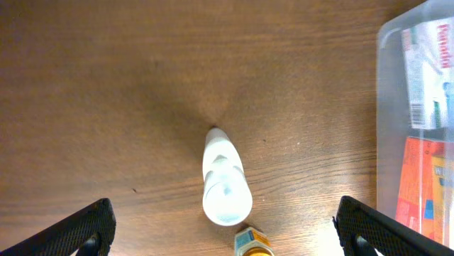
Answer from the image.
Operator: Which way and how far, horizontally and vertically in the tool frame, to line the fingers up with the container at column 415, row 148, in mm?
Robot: Right: 229 millimeters, down: 72 millimeters
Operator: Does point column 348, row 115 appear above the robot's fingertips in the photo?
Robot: Yes
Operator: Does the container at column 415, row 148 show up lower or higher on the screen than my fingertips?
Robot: Higher
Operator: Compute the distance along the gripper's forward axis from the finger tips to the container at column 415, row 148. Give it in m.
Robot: Around 0.168 meters
